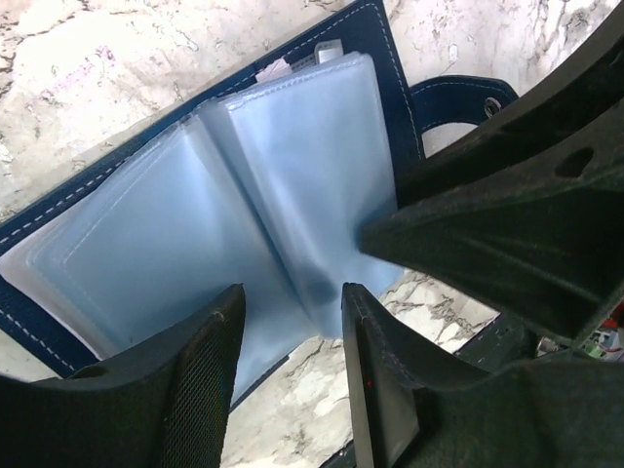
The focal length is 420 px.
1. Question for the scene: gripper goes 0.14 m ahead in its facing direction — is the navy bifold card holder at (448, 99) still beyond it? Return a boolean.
False
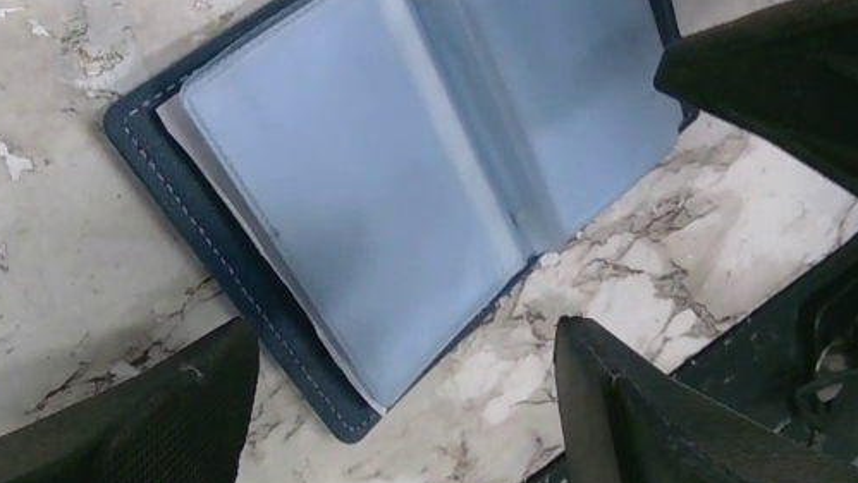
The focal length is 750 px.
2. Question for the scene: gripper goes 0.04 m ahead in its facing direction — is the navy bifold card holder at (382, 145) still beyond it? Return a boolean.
True
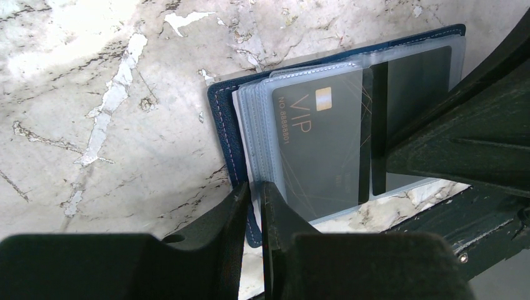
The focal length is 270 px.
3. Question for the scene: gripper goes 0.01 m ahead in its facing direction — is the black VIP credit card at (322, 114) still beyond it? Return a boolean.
True
